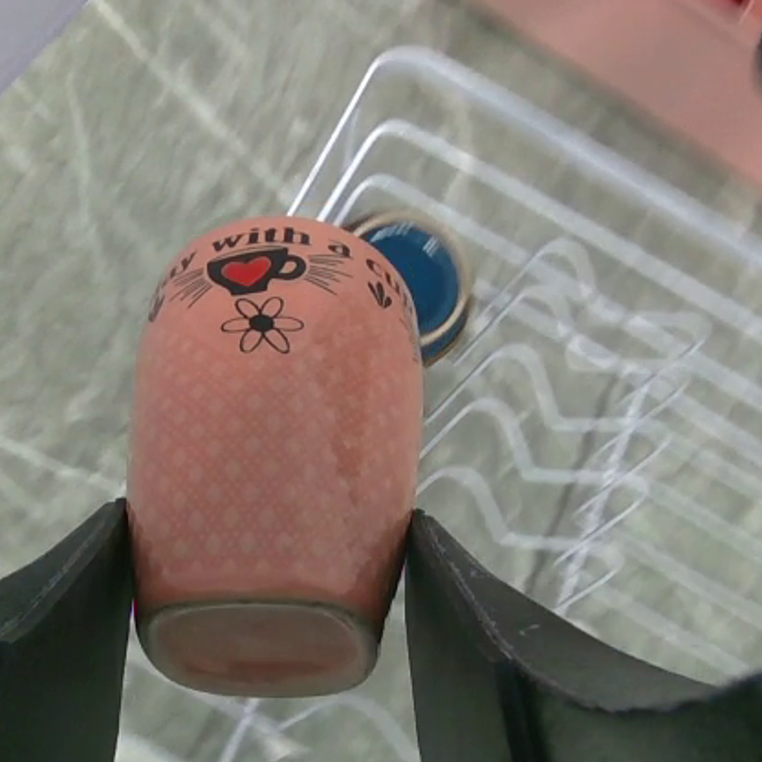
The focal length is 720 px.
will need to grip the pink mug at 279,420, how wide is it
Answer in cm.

5.5

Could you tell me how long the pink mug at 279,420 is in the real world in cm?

9.8

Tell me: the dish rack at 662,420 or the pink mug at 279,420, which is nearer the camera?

pink mug

